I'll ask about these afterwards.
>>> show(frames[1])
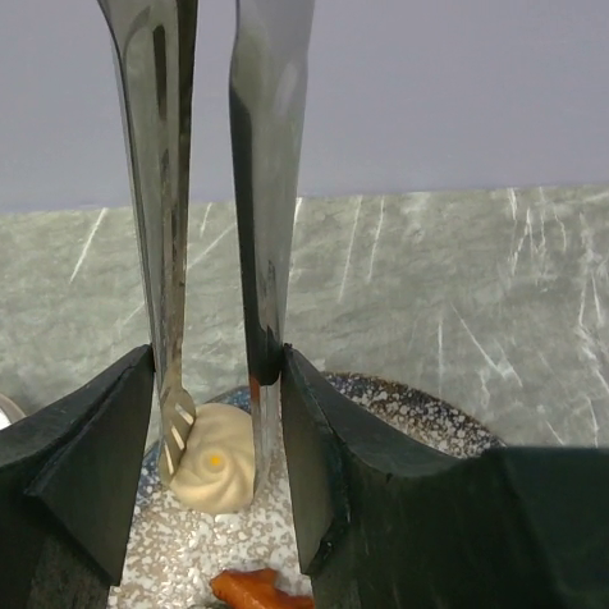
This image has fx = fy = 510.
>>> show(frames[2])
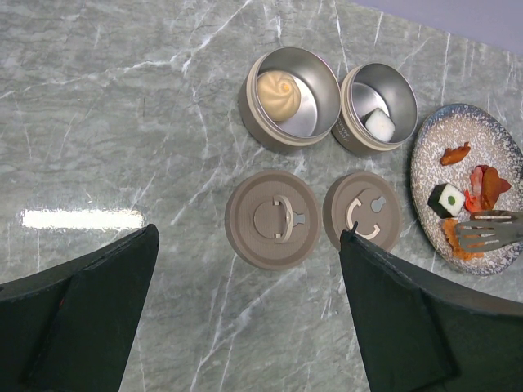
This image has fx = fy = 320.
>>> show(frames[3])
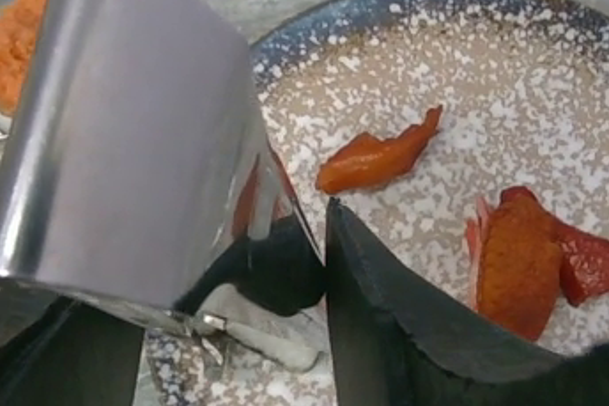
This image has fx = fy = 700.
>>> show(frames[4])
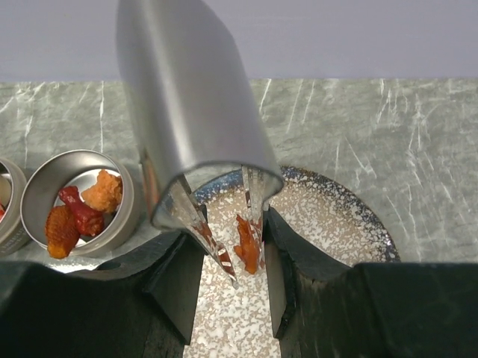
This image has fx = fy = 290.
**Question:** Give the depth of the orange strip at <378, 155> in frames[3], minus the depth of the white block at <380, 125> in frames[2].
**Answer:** -0.117 meters

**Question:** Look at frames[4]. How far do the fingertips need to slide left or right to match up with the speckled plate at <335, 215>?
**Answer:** 0.111 meters right

